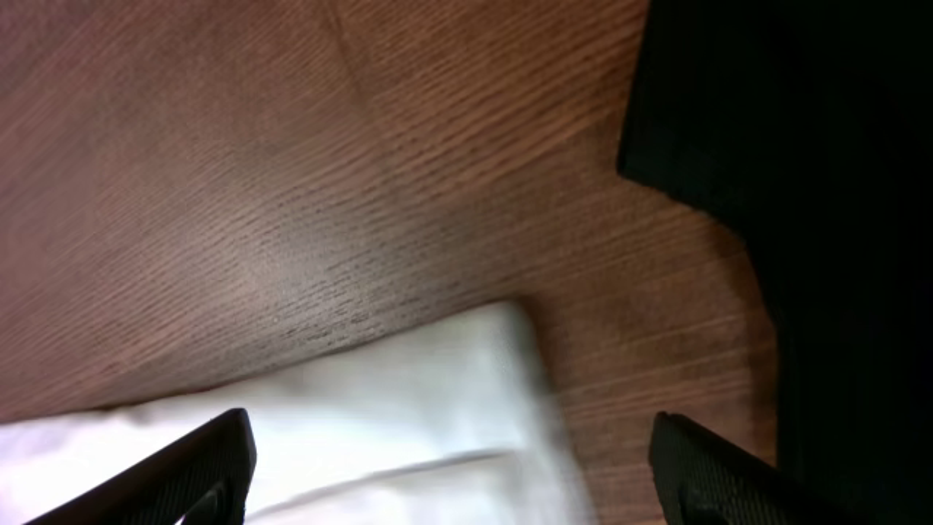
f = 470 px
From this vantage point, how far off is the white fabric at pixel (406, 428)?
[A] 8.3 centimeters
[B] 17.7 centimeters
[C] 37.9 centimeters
B
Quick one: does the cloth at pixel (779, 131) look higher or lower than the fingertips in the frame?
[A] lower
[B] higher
B
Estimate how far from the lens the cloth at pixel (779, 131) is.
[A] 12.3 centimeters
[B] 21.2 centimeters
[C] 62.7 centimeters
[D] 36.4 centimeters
A
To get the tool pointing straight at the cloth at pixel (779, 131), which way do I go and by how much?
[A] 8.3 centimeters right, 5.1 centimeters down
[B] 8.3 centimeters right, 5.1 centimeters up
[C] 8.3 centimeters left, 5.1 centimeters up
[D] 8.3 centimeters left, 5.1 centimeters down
B
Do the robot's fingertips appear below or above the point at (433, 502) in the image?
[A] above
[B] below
A
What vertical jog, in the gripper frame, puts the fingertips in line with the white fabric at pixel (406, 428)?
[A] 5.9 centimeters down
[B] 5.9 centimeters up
A
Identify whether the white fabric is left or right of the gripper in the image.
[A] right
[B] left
B
